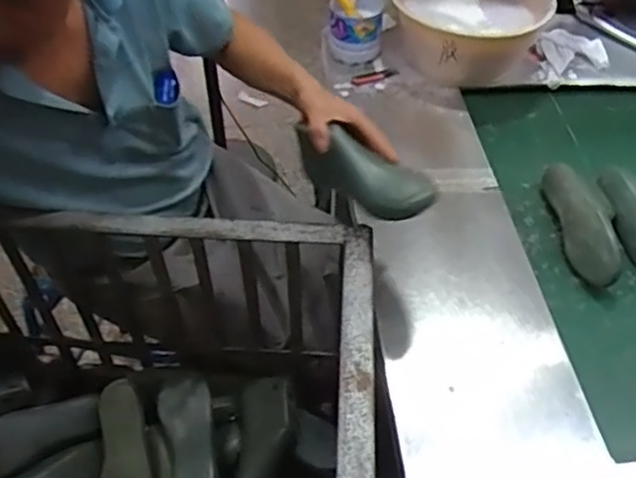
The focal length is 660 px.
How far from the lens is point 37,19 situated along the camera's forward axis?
2.082 feet

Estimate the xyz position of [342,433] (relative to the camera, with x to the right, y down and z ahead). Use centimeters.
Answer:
(2.5, 19.9, 66.2)

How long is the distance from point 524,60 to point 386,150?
1.879 feet

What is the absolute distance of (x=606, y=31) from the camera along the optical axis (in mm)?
1428

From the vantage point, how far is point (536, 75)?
1.305 meters

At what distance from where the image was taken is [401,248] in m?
0.963

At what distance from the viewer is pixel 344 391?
69.5 cm

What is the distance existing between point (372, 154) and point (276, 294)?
0.337 metres

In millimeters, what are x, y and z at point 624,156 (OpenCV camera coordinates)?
(609, -164, 1291)

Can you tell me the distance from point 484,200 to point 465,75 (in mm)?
336

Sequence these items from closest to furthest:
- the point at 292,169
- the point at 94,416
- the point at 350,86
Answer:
the point at 94,416 → the point at 350,86 → the point at 292,169

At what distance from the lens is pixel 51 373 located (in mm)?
1077

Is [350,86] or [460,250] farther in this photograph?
[350,86]

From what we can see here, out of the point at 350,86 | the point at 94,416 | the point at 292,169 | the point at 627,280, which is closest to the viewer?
the point at 627,280

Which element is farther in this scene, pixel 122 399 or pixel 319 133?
pixel 122 399

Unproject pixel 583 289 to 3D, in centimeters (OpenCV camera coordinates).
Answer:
(39.6, 7.5, 95.7)

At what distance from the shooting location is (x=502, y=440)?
78.8 centimetres

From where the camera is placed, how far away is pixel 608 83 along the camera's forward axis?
1294mm

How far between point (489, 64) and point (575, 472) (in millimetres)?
782

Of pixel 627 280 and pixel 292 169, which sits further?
pixel 292 169

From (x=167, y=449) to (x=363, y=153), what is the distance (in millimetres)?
565

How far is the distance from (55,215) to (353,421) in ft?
1.600

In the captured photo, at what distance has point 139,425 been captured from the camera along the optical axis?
1041mm
